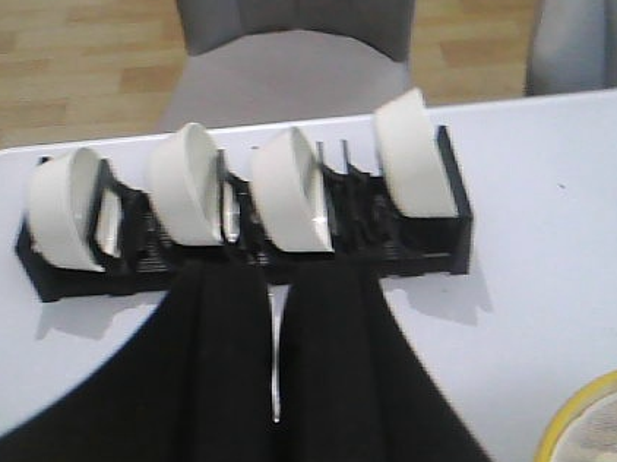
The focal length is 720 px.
**Does the spot at pixel (x=8, y=69) or the spot at pixel (x=309, y=38) sit farther from the camera?
1) the spot at pixel (x=309, y=38)
2) the spot at pixel (x=8, y=69)**
2) the spot at pixel (x=8, y=69)

**Camera-wise, the spot at pixel (x=35, y=133) or the spot at pixel (x=477, y=277), which is closer?
1) the spot at pixel (x=477, y=277)
2) the spot at pixel (x=35, y=133)**
1) the spot at pixel (x=477, y=277)

**Which one is more distant from the lens: the spot at pixel (x=233, y=69) or the spot at pixel (x=484, y=29)?
1) the spot at pixel (x=233, y=69)
2) the spot at pixel (x=484, y=29)**
2) the spot at pixel (x=484, y=29)

**what depth is the spot at pixel (x=282, y=367) at
1) 0.05 m
2) 0.02 m
3) 0.10 m**
3) 0.10 m

